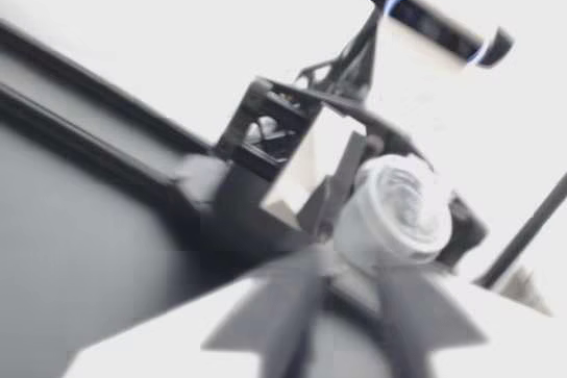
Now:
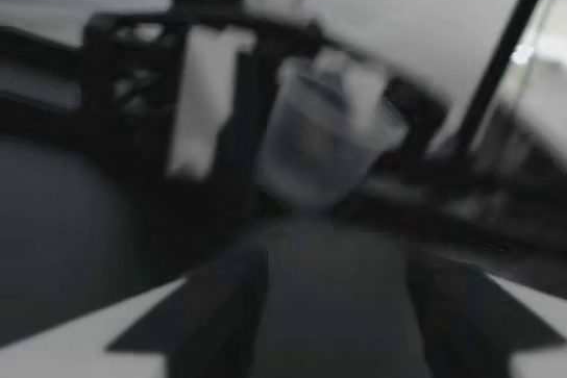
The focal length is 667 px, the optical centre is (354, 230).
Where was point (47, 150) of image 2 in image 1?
[112, 203]
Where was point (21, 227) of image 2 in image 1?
[76, 264]
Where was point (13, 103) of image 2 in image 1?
[94, 156]
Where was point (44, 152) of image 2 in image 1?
[109, 204]
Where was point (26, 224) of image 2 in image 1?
[81, 263]
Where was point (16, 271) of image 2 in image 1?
[64, 301]
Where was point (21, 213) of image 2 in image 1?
[79, 252]
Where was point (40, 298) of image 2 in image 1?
[79, 330]
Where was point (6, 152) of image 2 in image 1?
[78, 196]
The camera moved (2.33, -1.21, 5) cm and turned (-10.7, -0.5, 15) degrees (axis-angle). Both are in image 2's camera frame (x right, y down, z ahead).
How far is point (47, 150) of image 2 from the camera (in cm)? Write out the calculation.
Same point in image 1: (112, 203)
Lens distortion: small
With the camera's turn undone = (112, 203) rotated by (10.7, 0.5, -15) degrees = (100, 142)
Parallax in x = 100 − 47 = 53 px
Pixels from centre = 100 − 354 = -254 px
Depth = (focal length × move right − pixels from centre × move ahead) / parallax = (667 × 2.33 − (-254) × 5) / 53 = (1554.11 − (-1270)) / 53 = 2824.11 / 53 = 53.3 cm
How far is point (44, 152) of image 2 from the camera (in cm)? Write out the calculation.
Same point in image 1: (109, 204)
Lens distortion: small
With the camera's turn undone = (109, 204) rotated by (10.7, 0.5, -15) degrees = (97, 144)
Parallax in x = 97 − 44 = 53 px
Pixels from centre = 97 − 354 = -257 px
Depth = (focal length × move right − pixels from centre × move ahead) / parallax = (667 × 2.33 − (-257) × 5) / 53 = (1554.11 − (-1285)) / 53 = 2839.11 / 53 = 53.6 cm
